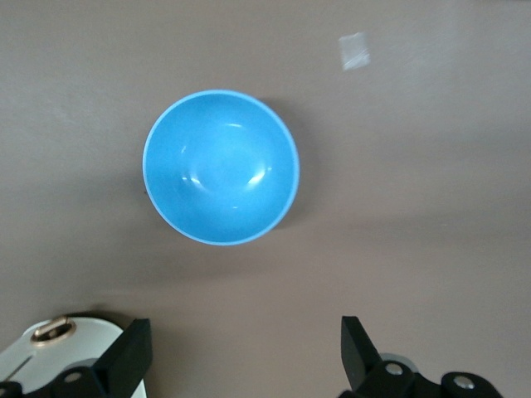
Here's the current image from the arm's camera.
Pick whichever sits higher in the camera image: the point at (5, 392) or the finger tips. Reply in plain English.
In the camera image, the finger tips appear higher than the point at (5, 392).
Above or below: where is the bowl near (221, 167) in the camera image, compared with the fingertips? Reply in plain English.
In the camera image, the bowl near (221, 167) is above the fingertips.
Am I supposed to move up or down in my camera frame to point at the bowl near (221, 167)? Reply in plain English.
In the wrist camera image, pointing straight at the bowl near (221, 167) requires the gripper to move up.
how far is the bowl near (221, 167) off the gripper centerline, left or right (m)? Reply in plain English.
The left-right offset of the bowl near (221, 167) with respect to the end effector is 0.036 meters left.
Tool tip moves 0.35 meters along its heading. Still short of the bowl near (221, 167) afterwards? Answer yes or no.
no
